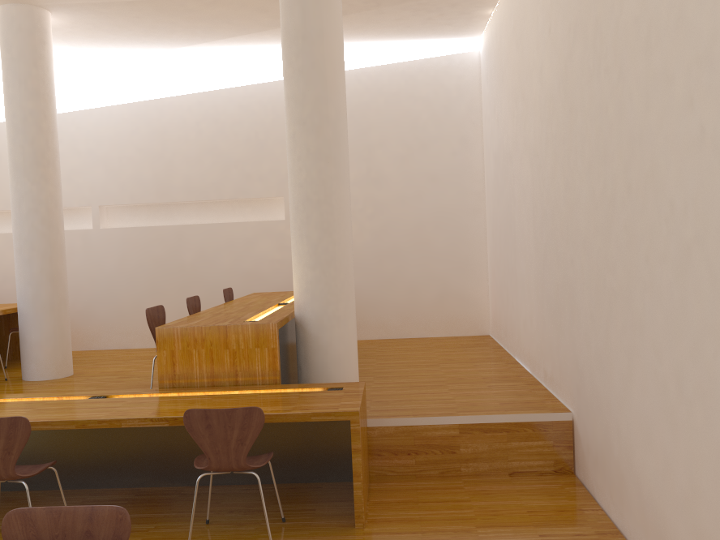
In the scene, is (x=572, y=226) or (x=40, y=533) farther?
(x=572, y=226)

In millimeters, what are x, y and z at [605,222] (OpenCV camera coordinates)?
(1201, -232, 3530)

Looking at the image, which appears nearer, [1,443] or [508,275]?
[1,443]

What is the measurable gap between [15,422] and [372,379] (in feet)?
9.41

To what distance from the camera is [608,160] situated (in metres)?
3.44

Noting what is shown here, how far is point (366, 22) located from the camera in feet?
22.8

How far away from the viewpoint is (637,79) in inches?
118

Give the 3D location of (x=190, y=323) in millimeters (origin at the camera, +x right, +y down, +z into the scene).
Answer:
(-1075, 343, 4562)

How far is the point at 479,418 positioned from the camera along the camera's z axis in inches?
171

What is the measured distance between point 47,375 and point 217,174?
290 cm

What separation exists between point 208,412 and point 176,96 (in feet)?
18.1

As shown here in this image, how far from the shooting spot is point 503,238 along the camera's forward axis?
22.3 feet

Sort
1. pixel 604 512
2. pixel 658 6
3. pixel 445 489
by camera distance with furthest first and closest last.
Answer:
pixel 445 489 > pixel 604 512 > pixel 658 6

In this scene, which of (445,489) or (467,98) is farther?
(467,98)

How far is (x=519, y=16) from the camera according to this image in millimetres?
5536

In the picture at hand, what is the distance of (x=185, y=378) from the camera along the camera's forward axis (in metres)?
4.44

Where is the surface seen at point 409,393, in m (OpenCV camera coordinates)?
(0.35, 0.87, 5.06)

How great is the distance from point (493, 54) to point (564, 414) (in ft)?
12.9

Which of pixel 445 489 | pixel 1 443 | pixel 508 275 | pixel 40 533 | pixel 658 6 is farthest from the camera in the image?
pixel 508 275

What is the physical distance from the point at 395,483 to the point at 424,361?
2.21 meters

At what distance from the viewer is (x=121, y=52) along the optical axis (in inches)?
303

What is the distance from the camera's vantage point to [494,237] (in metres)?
7.39

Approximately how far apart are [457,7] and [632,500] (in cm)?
480
